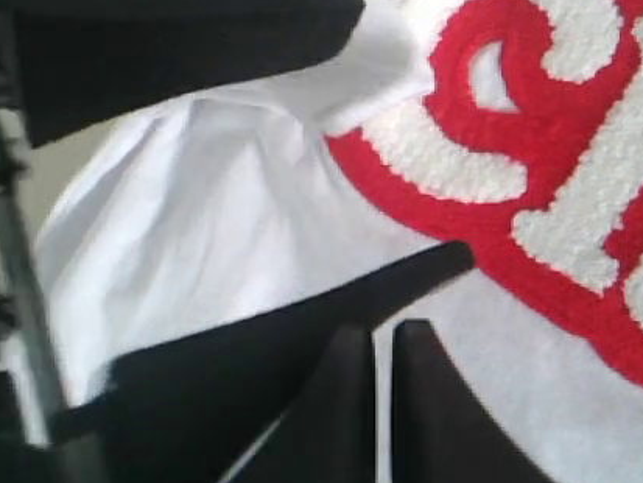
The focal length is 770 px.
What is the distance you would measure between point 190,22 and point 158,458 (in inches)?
3.06

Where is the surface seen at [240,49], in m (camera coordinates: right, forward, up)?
(-0.017, 0.156, 0.039)

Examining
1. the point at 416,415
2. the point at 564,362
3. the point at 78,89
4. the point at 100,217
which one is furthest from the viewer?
the point at 100,217

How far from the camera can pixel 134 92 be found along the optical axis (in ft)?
0.508

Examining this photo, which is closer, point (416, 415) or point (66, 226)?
point (416, 415)

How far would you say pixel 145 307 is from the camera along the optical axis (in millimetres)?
229

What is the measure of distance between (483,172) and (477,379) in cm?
5.1

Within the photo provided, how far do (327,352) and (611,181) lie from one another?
10.1 cm

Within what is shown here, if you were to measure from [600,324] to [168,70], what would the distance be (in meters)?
0.113

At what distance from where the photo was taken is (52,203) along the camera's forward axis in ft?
0.819

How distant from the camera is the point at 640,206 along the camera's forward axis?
0.174 meters

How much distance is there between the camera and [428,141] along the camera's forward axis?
19.2 centimetres

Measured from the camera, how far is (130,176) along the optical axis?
0.228 metres

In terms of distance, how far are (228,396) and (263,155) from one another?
0.110 m

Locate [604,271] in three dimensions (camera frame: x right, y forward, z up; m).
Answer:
(0.067, 0.178, -0.007)

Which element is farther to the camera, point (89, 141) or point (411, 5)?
point (89, 141)

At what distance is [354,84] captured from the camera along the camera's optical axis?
196 mm

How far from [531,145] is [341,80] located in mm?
52

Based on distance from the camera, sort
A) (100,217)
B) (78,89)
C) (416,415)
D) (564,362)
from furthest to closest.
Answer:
1. (100,217)
2. (564,362)
3. (78,89)
4. (416,415)

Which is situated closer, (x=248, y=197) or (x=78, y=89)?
(x=78, y=89)

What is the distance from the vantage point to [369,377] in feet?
0.329

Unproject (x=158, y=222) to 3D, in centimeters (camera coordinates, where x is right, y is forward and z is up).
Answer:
(-4.7, 22.6, 0.6)

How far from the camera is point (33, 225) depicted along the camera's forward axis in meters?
0.254
